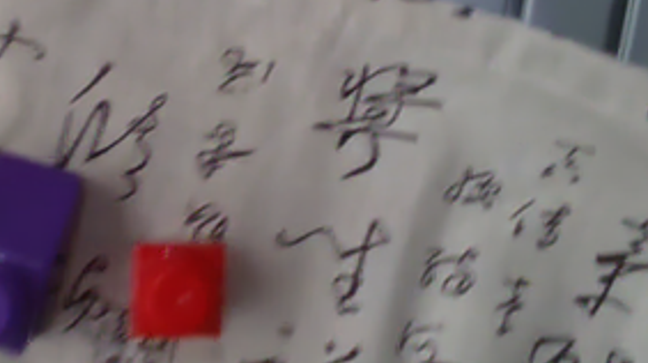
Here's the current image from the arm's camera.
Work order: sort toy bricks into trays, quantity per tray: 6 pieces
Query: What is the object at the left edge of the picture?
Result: It is a purple toy brick, partly out of view.
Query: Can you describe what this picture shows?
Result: A red block and a purple block rest on a pale sheet covered in dark handwritten East Asian characters.
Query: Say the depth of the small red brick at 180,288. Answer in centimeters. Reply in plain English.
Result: Relative to the camera, the small red brick at 180,288 sits at a depth of 32.4 centimeters.
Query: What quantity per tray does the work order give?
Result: The work order gives 6 pieces per tray.
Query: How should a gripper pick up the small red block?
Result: Grip it gently by opposite sides.
